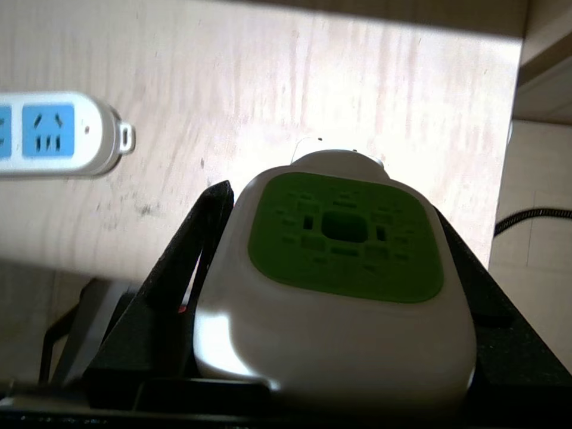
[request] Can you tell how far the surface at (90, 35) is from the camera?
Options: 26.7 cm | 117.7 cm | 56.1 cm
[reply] 26.7 cm
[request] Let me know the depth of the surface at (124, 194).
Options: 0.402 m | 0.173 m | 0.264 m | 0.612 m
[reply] 0.264 m
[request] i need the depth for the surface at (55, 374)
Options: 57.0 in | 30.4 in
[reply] 30.4 in
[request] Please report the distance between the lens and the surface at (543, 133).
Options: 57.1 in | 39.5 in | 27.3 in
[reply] 39.5 in
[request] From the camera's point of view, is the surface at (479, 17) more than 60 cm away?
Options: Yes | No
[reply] No
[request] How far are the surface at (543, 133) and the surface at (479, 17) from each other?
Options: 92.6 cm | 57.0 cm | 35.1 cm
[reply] 92.6 cm
